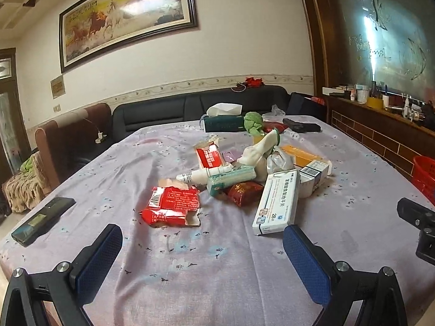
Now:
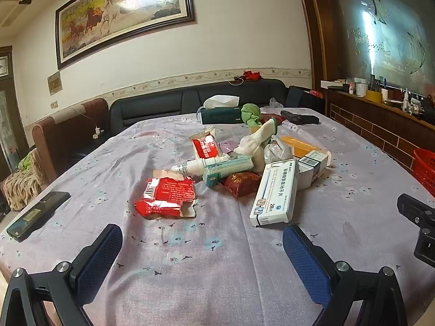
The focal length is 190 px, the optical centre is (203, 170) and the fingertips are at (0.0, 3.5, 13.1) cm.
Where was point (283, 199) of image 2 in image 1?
[285, 209]
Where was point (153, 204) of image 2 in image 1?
[158, 213]
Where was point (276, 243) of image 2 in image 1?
[277, 251]
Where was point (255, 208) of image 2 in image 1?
[257, 217]
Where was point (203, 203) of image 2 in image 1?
[207, 212]
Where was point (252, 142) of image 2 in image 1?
[254, 152]
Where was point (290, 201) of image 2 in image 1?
[291, 211]
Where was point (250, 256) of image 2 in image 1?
[252, 263]
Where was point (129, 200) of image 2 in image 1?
[135, 208]
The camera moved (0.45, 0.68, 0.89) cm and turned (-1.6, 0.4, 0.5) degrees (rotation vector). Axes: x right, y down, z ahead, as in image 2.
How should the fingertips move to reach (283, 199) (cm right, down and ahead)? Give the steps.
Match in image 1: (285, 209)
Lens distortion: small
With the camera's turn undone = (285, 209) rotated by (1.6, -0.4, -0.5) degrees = (283, 203)
Parallax in y = 203 - 199 = 4 px, too small to triangulate
Depth ≈ 21.0 cm
Right of the camera ≈ 9.6 cm
Down from the camera ≈ 3.4 cm
From the fingertips = (right, down, depth) - fingertips = (9.6, 3.4, 21.0) - (0.0, 3.5, 13.1) = (9.6, -0.1, 7.9) cm
Would the fingertips close on that exact spot? no
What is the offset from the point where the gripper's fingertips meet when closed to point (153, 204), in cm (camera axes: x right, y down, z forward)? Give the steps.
Match in image 1: (158, 213)
Lens distortion: small
With the camera's turn undone = (158, 213) rotated by (1.6, -0.4, -0.5) degrees = (157, 208)
Parallax in x = 157 - 153 = 4 px, too small to triangulate
Depth ≈ 25.9 cm
Right of the camera ≈ -7.0 cm
Down from the camera ≈ 4.8 cm
From the fingertips = (right, down, depth) - fingertips = (-7.0, 4.8, 25.9) - (0.0, 3.5, 13.1) = (-7.0, 1.3, 12.8) cm
Would the fingertips close on that exact spot? no
